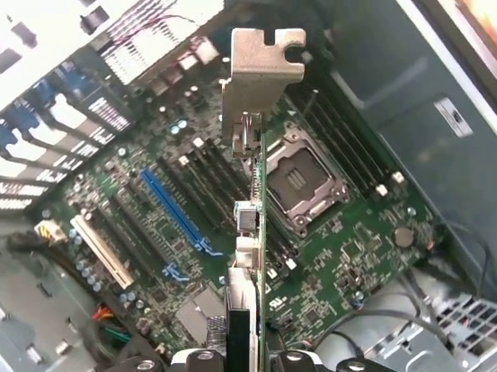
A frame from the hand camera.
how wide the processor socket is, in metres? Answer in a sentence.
The real-world width of the processor socket is close to 0.07 m.
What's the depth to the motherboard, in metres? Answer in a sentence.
From the lens, the motherboard is about 0.36 m away.
